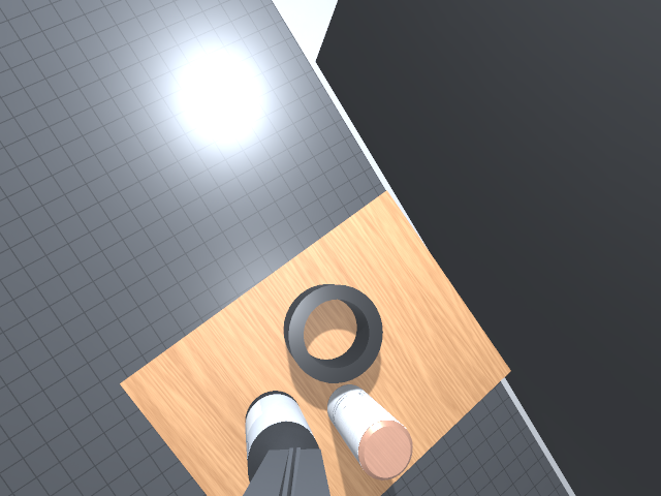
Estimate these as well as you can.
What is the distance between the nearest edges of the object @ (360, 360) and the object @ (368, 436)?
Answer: 0.017 m
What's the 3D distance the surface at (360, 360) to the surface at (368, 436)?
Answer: 0.101 m
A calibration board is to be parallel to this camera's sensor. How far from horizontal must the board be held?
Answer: 14 degrees
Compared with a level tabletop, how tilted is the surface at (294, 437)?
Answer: 60 degrees
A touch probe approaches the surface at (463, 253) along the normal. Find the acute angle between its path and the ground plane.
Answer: 0 degrees
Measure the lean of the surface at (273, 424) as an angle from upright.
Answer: 0 degrees
